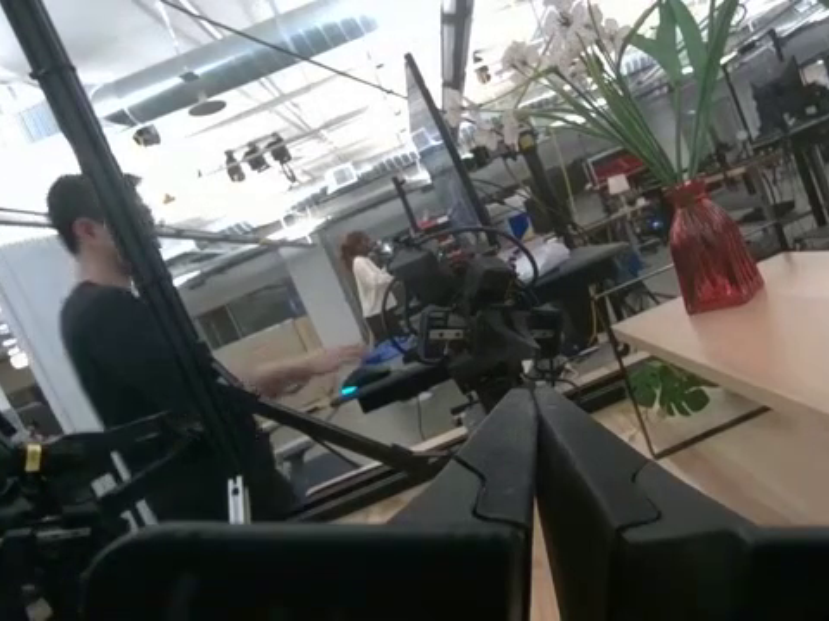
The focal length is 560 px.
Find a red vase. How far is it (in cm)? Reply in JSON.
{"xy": [715, 268], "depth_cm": 45.9}
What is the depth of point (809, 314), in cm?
36.1
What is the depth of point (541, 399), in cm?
10.0
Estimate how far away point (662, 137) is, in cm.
46.9
